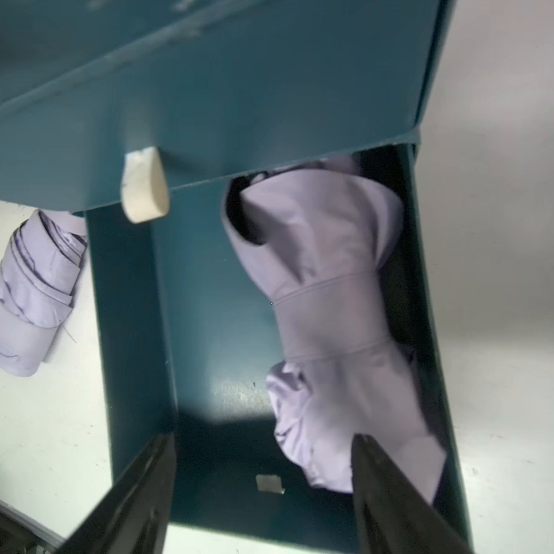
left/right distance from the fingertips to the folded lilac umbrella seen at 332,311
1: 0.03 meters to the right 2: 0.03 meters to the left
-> 1
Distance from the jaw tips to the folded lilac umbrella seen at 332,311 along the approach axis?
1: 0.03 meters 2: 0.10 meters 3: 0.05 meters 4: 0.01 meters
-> 3
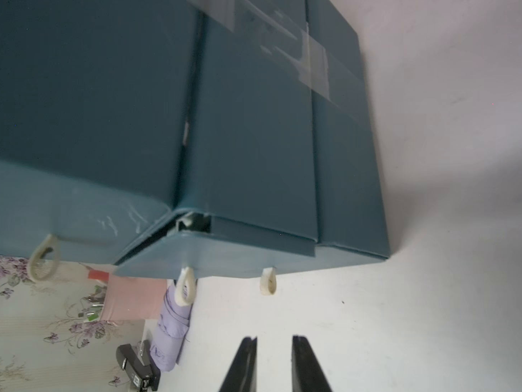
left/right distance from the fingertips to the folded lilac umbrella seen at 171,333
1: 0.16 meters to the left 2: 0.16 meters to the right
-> 1
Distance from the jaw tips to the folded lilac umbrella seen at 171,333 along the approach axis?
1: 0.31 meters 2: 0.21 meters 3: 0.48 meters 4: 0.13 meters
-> 2
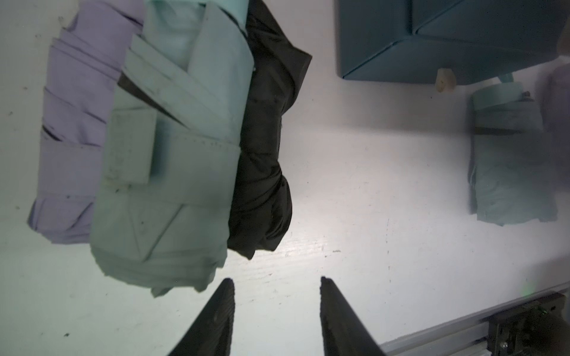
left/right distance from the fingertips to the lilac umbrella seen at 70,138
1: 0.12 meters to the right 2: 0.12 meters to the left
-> 2
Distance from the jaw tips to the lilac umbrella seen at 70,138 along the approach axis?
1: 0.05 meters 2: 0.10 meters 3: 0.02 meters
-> 1
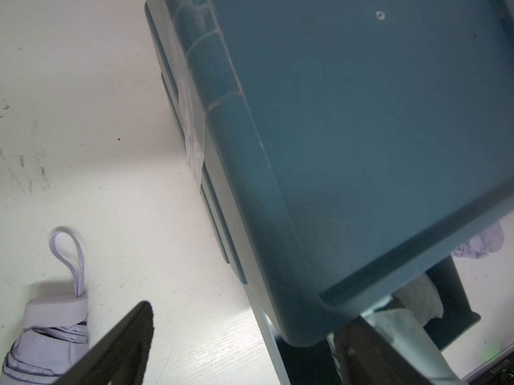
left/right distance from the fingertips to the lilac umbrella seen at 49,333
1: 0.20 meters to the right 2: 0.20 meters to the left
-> 2
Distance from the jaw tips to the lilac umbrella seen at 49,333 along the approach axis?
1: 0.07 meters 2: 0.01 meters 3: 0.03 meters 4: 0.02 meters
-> 1
